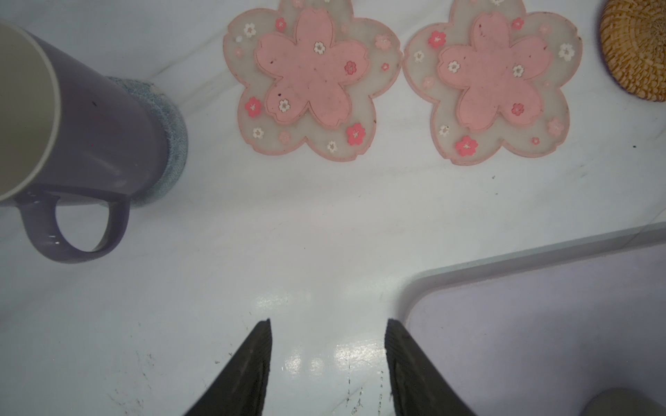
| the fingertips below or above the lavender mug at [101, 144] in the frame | Below. |
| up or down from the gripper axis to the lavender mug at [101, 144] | Up. |
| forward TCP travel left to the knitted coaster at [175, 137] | 14.2 cm. |
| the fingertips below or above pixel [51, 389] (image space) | Above. |
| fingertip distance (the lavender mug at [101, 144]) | 16.1 cm. |
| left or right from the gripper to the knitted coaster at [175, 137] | Left. |
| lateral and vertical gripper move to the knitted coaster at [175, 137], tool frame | 13.4 cm left; 4.4 cm up. |
